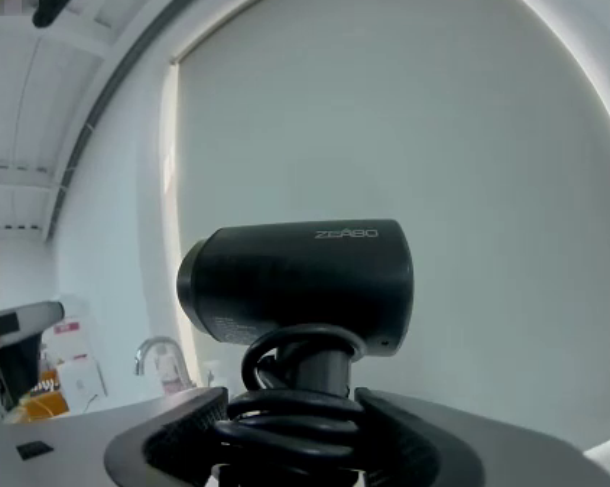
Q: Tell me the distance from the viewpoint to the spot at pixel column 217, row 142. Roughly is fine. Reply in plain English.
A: Along the camera's viewing axis, the spot at pixel column 217, row 142 is 0.87 m out.
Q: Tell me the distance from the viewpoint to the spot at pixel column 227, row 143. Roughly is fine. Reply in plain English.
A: Along the camera's viewing axis, the spot at pixel column 227, row 143 is 0.84 m out.
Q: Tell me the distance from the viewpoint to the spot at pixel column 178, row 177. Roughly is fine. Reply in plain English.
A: Along the camera's viewing axis, the spot at pixel column 178, row 177 is 0.97 m out.
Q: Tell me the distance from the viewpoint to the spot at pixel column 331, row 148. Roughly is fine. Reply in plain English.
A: Along the camera's viewing axis, the spot at pixel column 331, row 148 is 0.65 m out.
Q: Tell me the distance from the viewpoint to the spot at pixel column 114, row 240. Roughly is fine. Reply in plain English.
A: Along the camera's viewing axis, the spot at pixel column 114, row 240 is 0.96 m out.
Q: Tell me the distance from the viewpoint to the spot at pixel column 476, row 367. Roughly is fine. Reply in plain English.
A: Along the camera's viewing axis, the spot at pixel column 476, row 367 is 0.42 m out.
